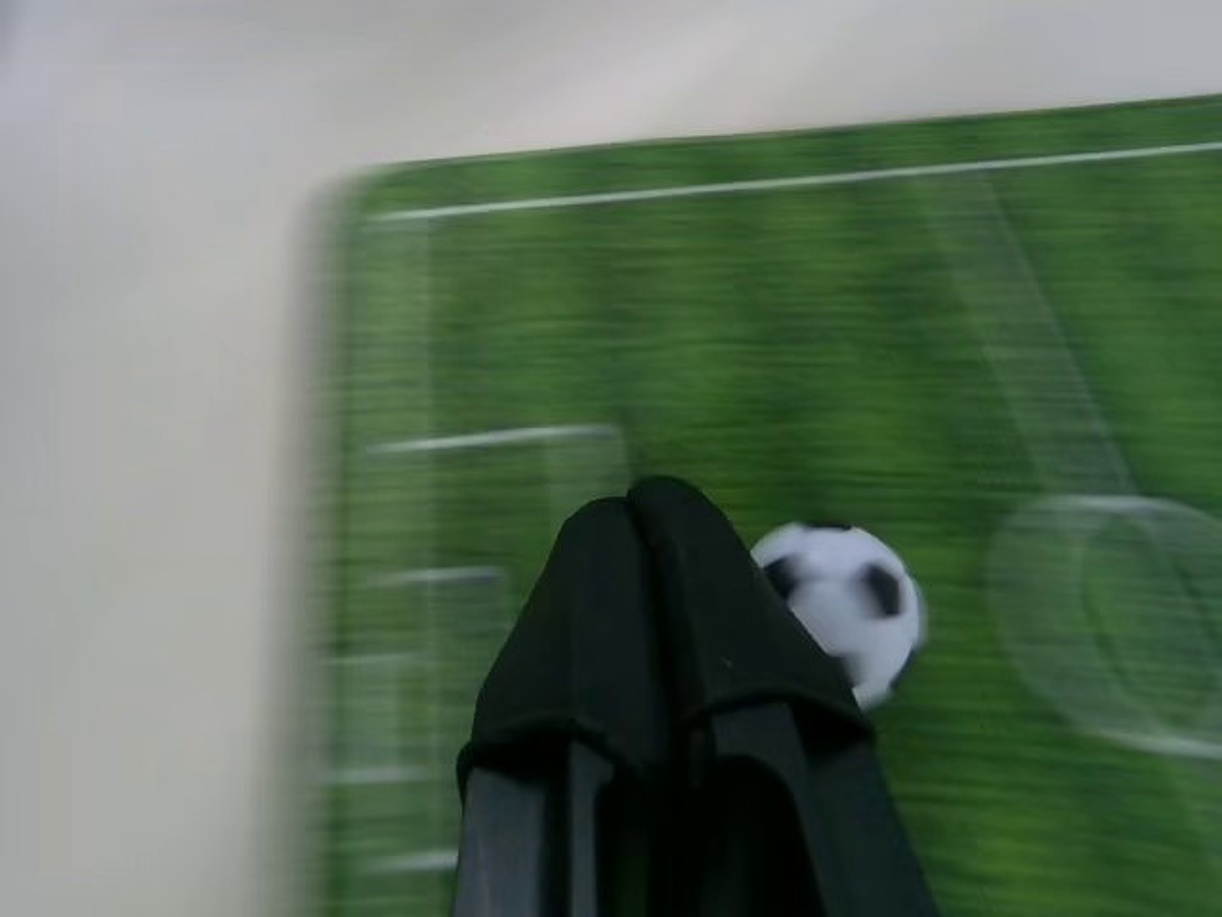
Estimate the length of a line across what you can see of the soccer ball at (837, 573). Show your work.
Actual span: about 2.3 cm
Edge pixels: (801, 524), (905, 666)
Span in pixels = sqrt((905 - 801)^2 + (666 - 524)^2) = 176 px
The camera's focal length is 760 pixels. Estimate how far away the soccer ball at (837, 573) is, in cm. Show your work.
Distance = focal length * actual span / span in pixels = 760 * 2.3 / 176 = 9.9 cm
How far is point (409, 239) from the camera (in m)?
0.14
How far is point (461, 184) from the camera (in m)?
0.15
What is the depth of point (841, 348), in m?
0.13
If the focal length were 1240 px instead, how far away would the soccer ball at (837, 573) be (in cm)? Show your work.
Distance = focal length * actual span / span in pixels = 1240 * 2.3 / 176 = 16.2 cm
